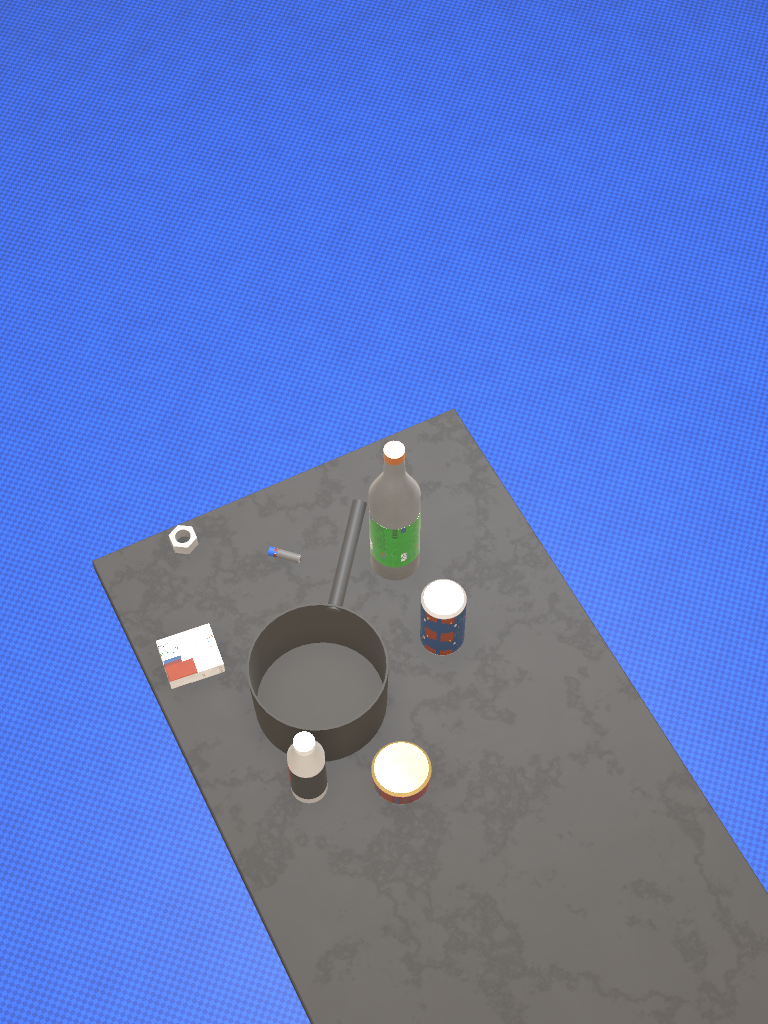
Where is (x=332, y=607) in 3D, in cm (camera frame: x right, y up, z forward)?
(-7.4, -13.7, 241.3)

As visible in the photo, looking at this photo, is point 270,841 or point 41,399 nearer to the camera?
point 270,841

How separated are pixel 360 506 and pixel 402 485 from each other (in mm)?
110

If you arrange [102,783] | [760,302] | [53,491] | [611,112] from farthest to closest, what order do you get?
[611,112], [760,302], [53,491], [102,783]

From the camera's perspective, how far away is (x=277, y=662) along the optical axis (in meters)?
2.490

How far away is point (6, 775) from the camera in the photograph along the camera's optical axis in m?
3.181

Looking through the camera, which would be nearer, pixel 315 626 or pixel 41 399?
pixel 315 626

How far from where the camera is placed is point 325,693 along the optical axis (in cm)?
246.2

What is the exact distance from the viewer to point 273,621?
2403mm

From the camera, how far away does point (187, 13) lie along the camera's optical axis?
428.2cm

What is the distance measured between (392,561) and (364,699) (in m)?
0.213

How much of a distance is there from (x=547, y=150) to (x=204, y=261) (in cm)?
87.2

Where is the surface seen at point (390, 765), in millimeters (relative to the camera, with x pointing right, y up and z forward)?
(9, -358, 2368)

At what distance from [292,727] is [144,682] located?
1026 millimetres

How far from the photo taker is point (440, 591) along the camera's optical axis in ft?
7.927

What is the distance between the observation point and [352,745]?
2.389m

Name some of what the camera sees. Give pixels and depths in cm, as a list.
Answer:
- box (190, 656): 247.2 cm
- can (401, 772): 236.2 cm

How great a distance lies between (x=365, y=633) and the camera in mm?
2430
